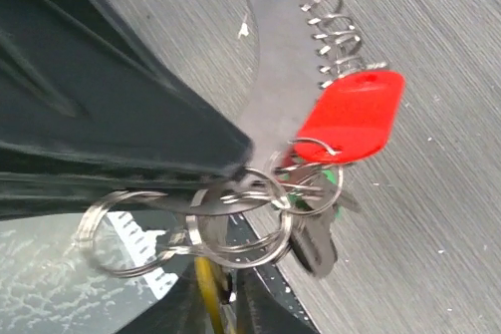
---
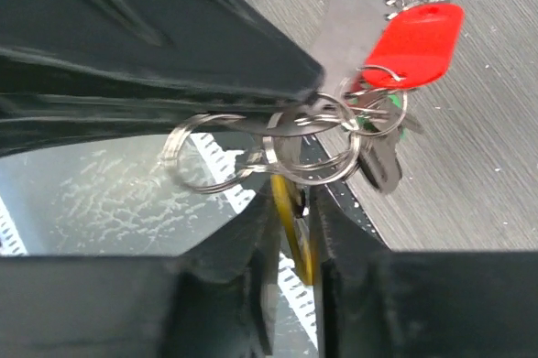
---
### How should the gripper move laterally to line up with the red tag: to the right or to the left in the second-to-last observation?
right

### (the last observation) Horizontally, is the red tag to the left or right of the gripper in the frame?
right

